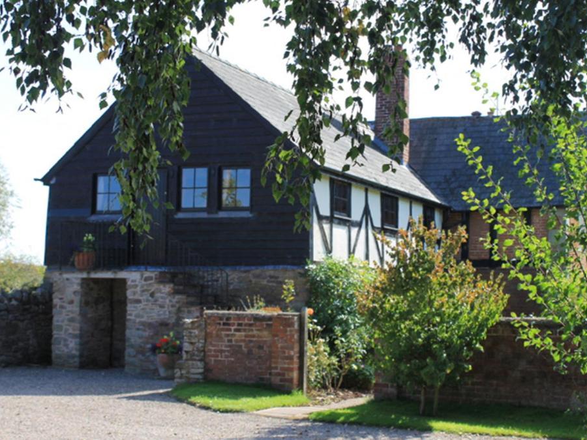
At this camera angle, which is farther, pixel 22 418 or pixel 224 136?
pixel 224 136

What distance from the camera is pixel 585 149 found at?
239 inches

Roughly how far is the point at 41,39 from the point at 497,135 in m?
23.3

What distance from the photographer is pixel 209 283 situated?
59.7 ft

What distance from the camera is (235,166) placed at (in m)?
18.5

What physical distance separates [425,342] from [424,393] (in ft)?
2.49

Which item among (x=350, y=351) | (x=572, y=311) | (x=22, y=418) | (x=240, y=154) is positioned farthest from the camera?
(x=240, y=154)

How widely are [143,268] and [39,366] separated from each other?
351 centimetres

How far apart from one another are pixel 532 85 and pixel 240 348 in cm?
796

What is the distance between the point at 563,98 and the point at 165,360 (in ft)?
36.4

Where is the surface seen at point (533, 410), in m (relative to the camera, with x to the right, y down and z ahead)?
(3.33, 2.64, 11.53)

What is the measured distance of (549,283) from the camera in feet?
19.6

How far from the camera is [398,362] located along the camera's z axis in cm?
1148

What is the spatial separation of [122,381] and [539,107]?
1100 centimetres

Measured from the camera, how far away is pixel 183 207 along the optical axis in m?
18.9

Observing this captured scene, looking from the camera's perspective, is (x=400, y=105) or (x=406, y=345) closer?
(x=400, y=105)

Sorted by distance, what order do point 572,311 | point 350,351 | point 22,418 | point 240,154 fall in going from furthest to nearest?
1. point 240,154
2. point 350,351
3. point 22,418
4. point 572,311

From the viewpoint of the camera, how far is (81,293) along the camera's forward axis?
702 inches

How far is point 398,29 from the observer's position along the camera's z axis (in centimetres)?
783

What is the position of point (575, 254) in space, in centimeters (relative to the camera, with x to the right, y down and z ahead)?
(202, 25, 596)

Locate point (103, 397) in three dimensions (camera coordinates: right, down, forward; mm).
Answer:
(-3029, 2837, 13269)

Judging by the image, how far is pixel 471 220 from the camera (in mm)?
24997

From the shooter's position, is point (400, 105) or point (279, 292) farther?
point (279, 292)
